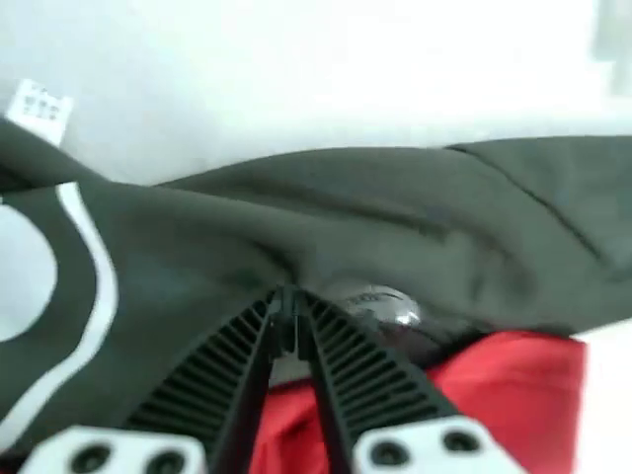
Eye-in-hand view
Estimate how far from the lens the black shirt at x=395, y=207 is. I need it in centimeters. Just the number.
14.7
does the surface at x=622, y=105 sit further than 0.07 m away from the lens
yes
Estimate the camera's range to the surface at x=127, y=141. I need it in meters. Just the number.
0.147
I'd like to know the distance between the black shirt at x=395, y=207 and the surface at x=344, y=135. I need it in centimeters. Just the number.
2.9
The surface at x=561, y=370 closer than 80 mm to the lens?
no
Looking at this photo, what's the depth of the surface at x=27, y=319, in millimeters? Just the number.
127
